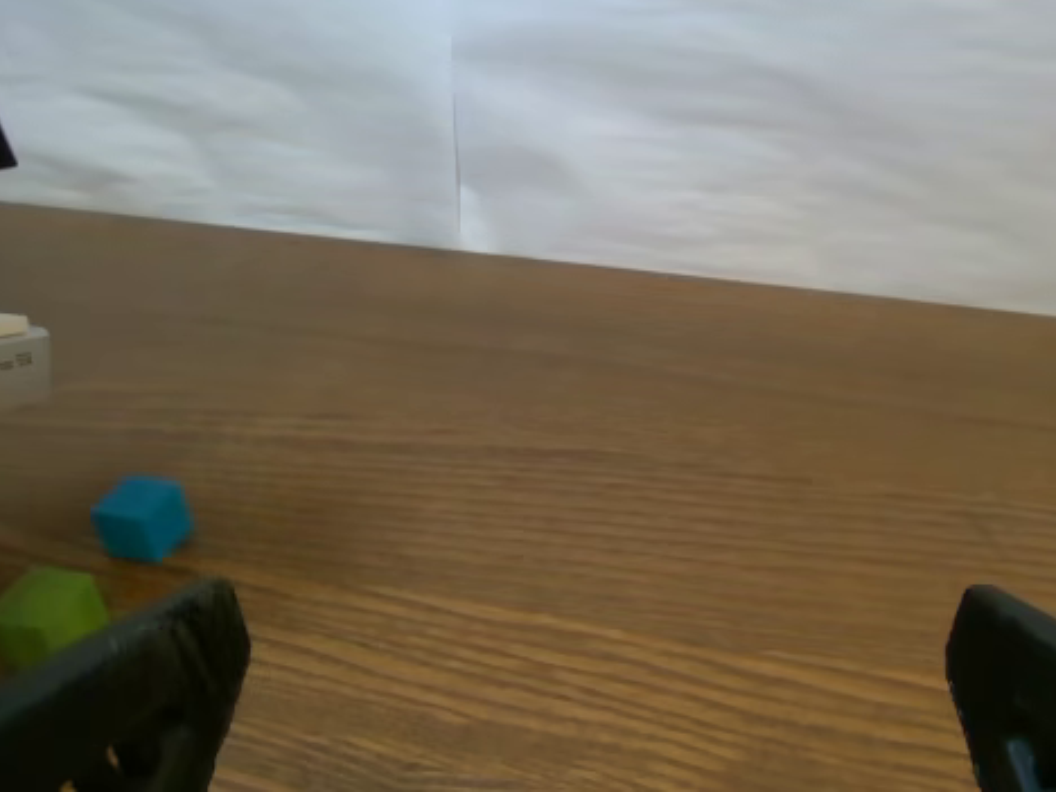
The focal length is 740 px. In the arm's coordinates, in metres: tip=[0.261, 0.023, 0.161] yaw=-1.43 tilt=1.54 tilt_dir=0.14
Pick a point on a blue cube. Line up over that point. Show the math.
Blue cube: at (141, 517)
Going straight down, the gripper lands: below the picture
Offset right in the picture ≈ -0.194 m
Offset up in the picture ≈ 0.177 m
Picture right, in the arm's axes = (cos(yaw), sin(yaw)) = (cos(-1.43), sin(-1.43)) = (0.140, -0.990)
Picture up, in the arm's axes = (-sin(yaw), cos(yaw)) = (0.990, 0.140)
Move = offset right × picture right + offset up × picture up = -0.194 × (0.140, -0.990) + 0.177 × (0.990, 0.140) = (0.148, 0.217) m
Goal = tip + move = (0.261, 0.023) + (0.148, 0.217) = (0.409, 0.240) m
Distance to move = √(0.148² + 0.217²) = 0.263 m
Already lined up (within 0.02 m)? 0.263 ≥ 0.02, so no
